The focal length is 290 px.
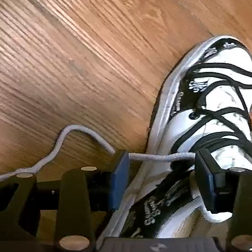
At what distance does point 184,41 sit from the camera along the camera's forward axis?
303 millimetres

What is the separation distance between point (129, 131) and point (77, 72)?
0.07 meters

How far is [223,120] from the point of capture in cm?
21.4

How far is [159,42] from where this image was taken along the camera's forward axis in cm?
28.5

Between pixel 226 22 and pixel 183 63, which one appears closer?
pixel 183 63

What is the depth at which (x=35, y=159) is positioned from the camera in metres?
0.22

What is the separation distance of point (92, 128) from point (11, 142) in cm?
6.8

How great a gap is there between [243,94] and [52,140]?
17.4cm

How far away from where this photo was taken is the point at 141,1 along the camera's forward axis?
0.28 meters

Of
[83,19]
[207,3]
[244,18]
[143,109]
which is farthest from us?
[244,18]

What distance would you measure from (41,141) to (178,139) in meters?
0.10

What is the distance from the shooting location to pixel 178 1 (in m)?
0.30

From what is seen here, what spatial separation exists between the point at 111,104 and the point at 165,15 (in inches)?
4.62

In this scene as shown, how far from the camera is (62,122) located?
22.9 cm

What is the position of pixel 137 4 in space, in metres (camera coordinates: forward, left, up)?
(0.273, -0.010, 0.119)

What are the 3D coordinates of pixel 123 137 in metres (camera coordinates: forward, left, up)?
(0.257, 0.003, -0.010)

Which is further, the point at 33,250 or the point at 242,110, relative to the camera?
the point at 242,110

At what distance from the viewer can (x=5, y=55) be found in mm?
206

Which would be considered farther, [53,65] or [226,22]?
[226,22]

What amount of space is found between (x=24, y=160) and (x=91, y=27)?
0.409 ft

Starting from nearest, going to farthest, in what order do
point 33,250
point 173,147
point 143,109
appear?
point 33,250, point 173,147, point 143,109

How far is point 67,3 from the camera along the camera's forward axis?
233 mm

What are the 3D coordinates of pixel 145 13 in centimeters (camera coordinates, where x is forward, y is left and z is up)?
(27.8, -1.9, 11.1)
